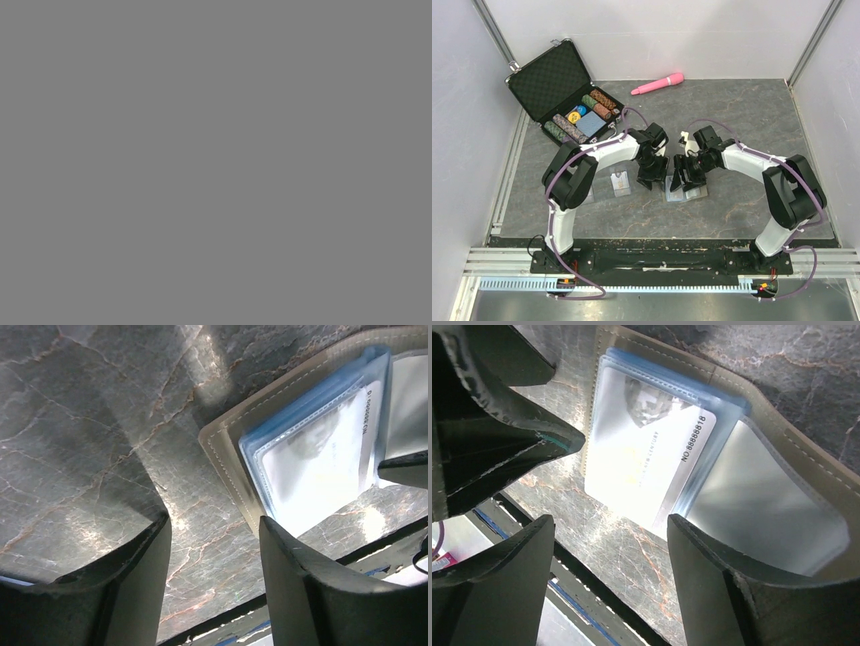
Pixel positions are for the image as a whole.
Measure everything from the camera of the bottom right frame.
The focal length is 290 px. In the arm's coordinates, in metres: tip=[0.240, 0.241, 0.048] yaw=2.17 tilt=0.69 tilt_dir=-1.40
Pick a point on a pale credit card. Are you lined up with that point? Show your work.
Pale credit card: at (644, 458)
Where the gripper would land, going straight down: (638, 494)
Offset right in the image ~ 0.003 m
Offset up in the image ~ 0.026 m
Image right, in the arm's axes = (cos(yaw), sin(yaw)) = (cos(2.17), sin(2.17)) = (-0.564, 0.826)
Image up, in the arm's axes = (-sin(yaw), cos(yaw)) = (-0.826, -0.564)
Move = offset right * image right + offset up * image up = 0.003 * (-0.564, 0.826) + 0.026 * (-0.826, -0.564) = (-0.023, -0.012) m
New position = tip + move = (0.240, 0.241) + (-0.023, -0.012) = (0.217, 0.229) m
Length of the move = sqrt((-0.023)**2 + (-0.012)**2) = 0.026 m
Lined up (within 0.02 m)? 0.026 >= 0.02, so no
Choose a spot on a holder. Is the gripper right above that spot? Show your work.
Holder: at (812, 466)
Where the gripper would land, going straight down: (638, 494)
Offset right in the image ~ 0.074 m
Offset up in the image ~ 0.041 m
Image right, in the arm's axes = (cos(yaw), sin(yaw)) = (cos(2.17), sin(2.17)) = (-0.564, 0.826)
Image up, in the arm's axes = (-sin(yaw), cos(yaw)) = (-0.826, -0.564)
Move = offset right * image right + offset up * image up = 0.074 * (-0.564, 0.826) + 0.041 * (-0.826, -0.564) = (-0.076, 0.038) m
New position = tip + move = (0.240, 0.241) + (-0.076, 0.038) = (0.164, 0.279) m
Length of the move = sqrt((-0.076)**2 + 0.038**2) = 0.085 m
Lined up (within 0.02 m)? 0.085 >= 0.02, so no
